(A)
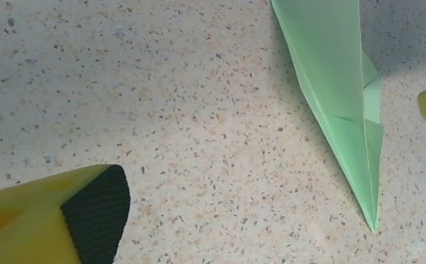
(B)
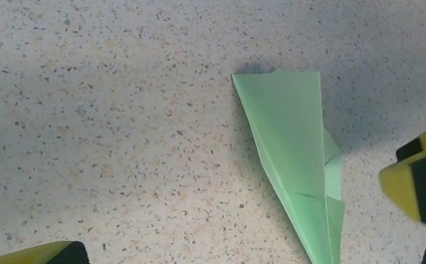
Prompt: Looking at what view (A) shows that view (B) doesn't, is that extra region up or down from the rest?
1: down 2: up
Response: 1

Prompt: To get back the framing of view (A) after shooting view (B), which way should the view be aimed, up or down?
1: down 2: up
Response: 1

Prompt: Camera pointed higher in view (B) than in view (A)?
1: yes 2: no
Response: 1

